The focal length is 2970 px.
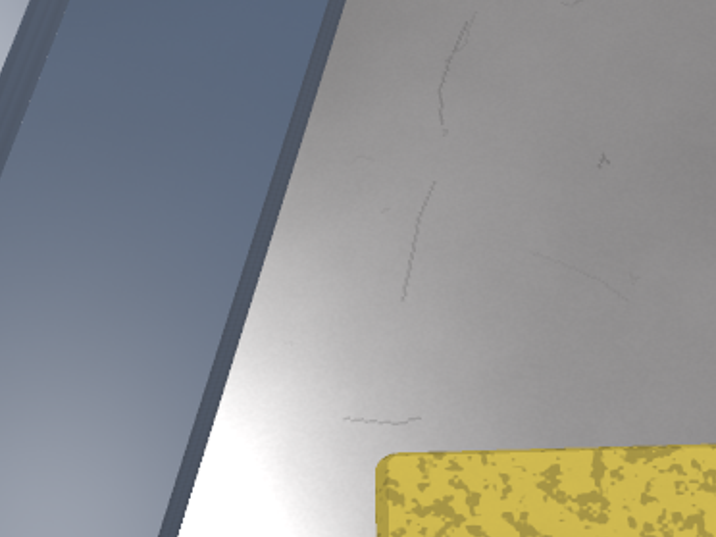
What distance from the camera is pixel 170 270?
512 mm

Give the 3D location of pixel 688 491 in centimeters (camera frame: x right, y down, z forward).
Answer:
(5.0, 3.4, 45.1)

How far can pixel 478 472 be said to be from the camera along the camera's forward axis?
1.492 ft

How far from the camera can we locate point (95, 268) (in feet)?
1.68

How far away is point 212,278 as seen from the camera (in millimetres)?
510

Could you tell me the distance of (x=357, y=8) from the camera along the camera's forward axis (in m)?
0.57

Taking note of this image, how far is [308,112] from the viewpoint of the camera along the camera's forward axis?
548 mm

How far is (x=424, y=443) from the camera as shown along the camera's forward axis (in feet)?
1.65

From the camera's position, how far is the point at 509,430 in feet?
1.66

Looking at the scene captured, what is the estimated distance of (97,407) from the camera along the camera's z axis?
49.4cm
